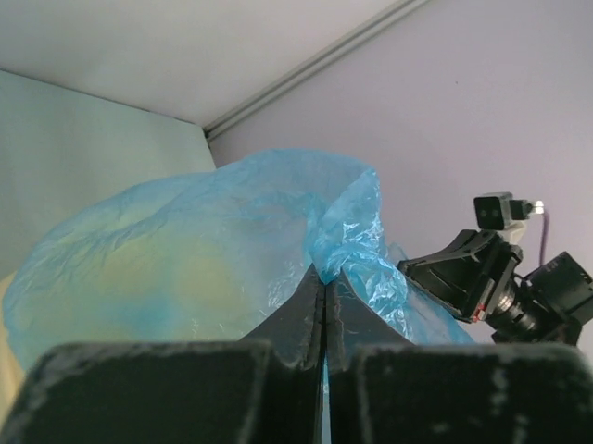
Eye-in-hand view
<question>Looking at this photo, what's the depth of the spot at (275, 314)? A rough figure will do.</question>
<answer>Judging by eye, the spot at (275, 314) is 9 cm from the camera.</answer>
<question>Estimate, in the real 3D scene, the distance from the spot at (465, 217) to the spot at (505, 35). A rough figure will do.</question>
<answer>A straight line from the spot at (465, 217) to the spot at (505, 35) would be 36 cm long.</answer>
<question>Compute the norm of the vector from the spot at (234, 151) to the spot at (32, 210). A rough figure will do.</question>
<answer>Taking depth into account, the spot at (234, 151) and the spot at (32, 210) are 53 cm apart.</answer>
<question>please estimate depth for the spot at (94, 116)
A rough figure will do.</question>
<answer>The camera's distance to the spot at (94, 116) comes out to 72 cm.</answer>
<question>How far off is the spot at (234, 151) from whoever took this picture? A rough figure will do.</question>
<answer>From the lens, the spot at (234, 151) is about 103 cm away.</answer>
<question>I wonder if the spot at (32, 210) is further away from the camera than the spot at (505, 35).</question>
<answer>Nope</answer>
